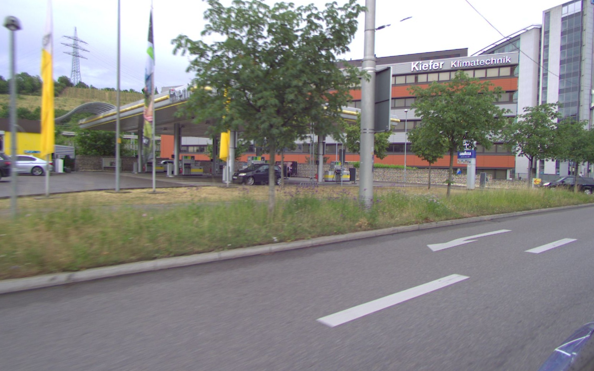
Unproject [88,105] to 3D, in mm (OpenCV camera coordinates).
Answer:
(-20111, -7373, 33130)

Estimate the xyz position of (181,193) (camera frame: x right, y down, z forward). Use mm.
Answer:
(-4958, 346, 14933)

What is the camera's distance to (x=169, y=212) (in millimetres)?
8470

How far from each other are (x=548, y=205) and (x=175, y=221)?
18.6 metres

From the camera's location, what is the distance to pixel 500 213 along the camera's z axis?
14463 mm

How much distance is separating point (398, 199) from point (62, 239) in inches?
403

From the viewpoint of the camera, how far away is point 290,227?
27.4 ft

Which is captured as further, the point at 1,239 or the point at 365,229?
the point at 365,229

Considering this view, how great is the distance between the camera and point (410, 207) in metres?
12.5

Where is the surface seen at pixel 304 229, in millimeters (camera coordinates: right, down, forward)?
(177, 997, 8356)

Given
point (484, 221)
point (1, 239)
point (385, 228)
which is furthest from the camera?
point (484, 221)

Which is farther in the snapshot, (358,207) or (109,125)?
(109,125)

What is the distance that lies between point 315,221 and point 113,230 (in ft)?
15.6

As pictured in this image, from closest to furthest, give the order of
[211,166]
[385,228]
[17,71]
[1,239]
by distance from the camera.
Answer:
[1,239] → [17,71] → [385,228] → [211,166]

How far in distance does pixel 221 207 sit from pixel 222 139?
9.45 metres

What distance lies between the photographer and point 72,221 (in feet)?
20.6

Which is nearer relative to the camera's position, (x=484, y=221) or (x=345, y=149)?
(x=484, y=221)

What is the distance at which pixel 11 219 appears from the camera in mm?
6320

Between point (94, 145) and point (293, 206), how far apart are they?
4034 cm

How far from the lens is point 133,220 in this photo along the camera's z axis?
6429 millimetres

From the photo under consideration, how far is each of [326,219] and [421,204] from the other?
203 inches

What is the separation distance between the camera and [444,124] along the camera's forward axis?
14.6 metres

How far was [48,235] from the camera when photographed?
222 inches
